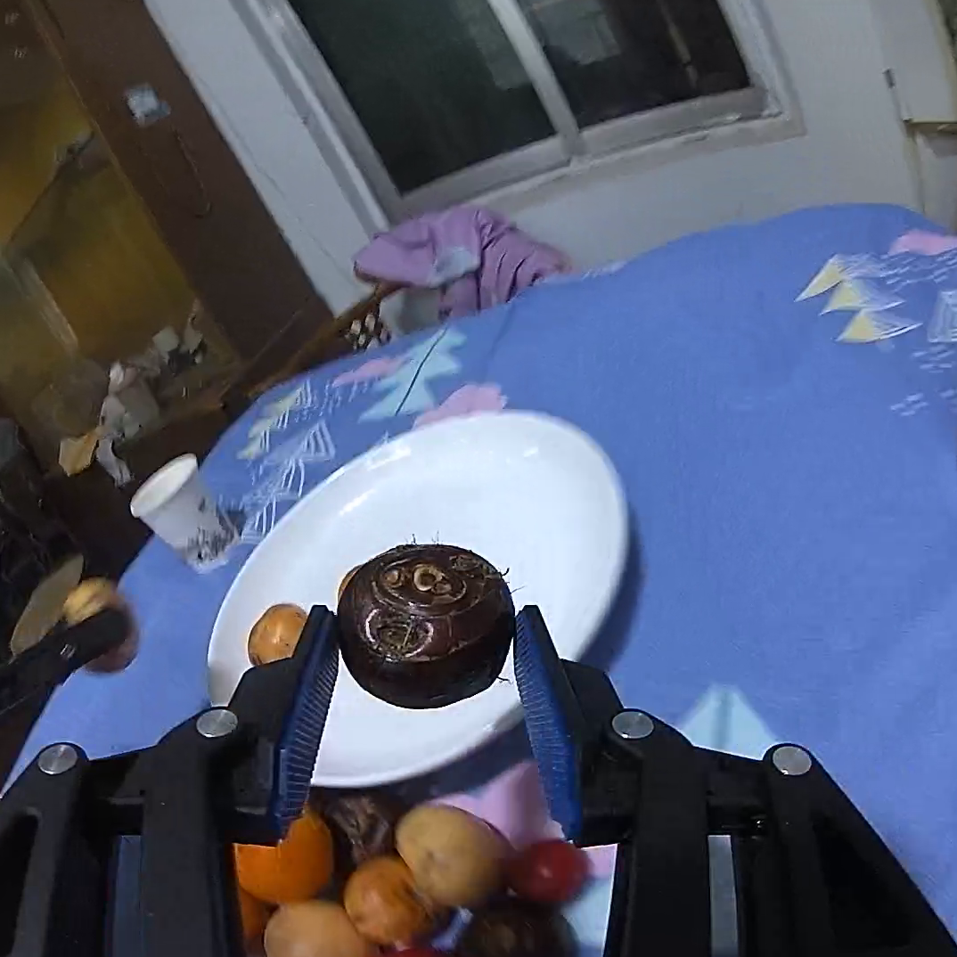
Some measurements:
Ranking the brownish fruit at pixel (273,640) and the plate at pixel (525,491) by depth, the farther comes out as the plate.
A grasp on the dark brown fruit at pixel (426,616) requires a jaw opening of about 3.9 centimetres.
